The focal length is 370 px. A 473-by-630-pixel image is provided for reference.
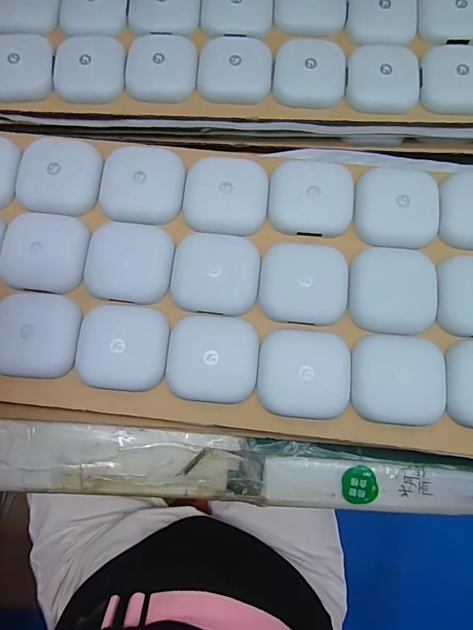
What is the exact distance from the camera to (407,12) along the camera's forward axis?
1.123 ft

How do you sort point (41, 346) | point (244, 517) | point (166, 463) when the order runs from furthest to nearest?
point (244, 517) > point (166, 463) > point (41, 346)

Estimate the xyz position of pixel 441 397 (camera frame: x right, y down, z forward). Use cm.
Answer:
(14.9, 6.0, 26.7)

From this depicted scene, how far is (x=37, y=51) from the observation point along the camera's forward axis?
338mm

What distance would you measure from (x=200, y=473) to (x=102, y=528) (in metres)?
0.254

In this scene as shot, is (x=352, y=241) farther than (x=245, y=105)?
No

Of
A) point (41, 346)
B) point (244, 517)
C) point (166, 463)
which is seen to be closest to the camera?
point (41, 346)

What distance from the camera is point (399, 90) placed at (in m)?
0.328

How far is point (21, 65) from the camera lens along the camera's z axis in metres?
0.334

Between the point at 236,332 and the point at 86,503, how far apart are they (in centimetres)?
37.5

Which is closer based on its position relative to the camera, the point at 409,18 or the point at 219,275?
the point at 219,275

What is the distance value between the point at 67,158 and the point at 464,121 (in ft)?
1.130

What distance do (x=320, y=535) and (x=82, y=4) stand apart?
25.88 inches

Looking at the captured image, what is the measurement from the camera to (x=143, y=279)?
28.8 centimetres

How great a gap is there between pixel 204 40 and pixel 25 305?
0.287 metres

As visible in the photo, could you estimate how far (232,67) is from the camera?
1.088 ft

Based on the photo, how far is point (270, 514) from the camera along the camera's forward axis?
48.6 centimetres

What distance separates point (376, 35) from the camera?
344 mm

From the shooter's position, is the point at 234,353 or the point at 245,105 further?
the point at 245,105

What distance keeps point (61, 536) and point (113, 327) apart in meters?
0.375

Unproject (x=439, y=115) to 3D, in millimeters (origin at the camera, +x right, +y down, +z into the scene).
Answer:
(181, -178, 328)

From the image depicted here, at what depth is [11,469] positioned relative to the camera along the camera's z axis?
0.329 m

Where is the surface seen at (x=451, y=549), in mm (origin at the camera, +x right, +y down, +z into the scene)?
(321, 350, 551)
